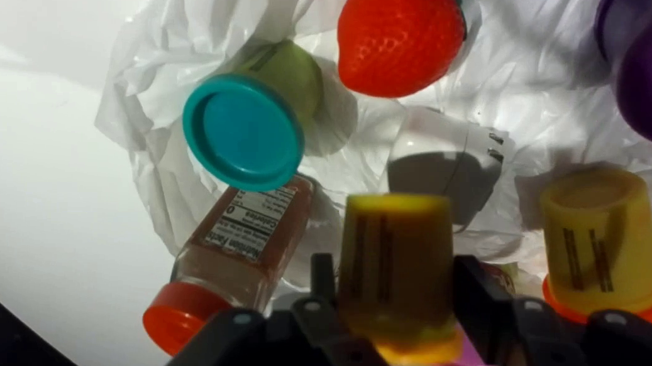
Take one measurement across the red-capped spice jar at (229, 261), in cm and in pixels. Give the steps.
Real size ≈ 4.7 cm
Opposite edges: (189, 238), (276, 288)
Size in pixels = √((276 − 189)² + (288 − 238)²) = 100 px
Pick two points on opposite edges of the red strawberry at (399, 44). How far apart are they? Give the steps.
Real size ≈ 4.6 cm
Opposite edges: (337, 44), (466, 44)
Size in pixels = 466 − 337 = 129 px
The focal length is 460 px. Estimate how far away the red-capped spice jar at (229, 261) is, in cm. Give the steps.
Distance from the camera = focal length × real size / size in pixels = 460 × 4.7 / 100 = 21.6 cm
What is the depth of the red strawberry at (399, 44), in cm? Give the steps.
Distance from the camera = focal length × real size / size in pixels = 460 × 4.6 / 129 = 16.4 cm
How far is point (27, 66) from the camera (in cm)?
27.8
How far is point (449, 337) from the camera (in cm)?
15.9
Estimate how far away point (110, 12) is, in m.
0.23
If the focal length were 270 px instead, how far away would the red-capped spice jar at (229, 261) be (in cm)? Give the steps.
Distance from the camera = focal length × real size / size in pixels = 270 × 4.7 / 100 = 12.7 cm
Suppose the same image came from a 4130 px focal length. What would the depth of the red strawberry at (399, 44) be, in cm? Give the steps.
Distance from the camera = focal length × real size / size in pixels = 4130 × 4.6 / 129 = 147.3 cm
